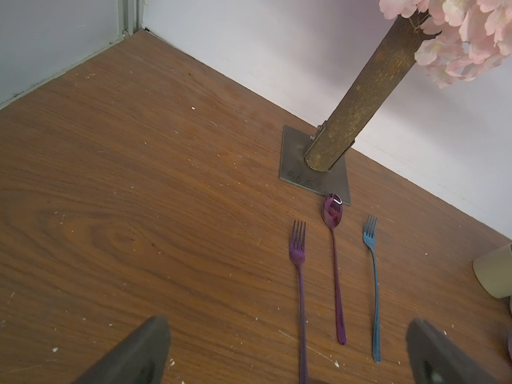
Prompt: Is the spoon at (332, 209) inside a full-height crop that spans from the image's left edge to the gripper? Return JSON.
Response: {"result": "no"}

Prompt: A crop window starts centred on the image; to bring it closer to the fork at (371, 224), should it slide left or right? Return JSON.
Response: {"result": "right"}

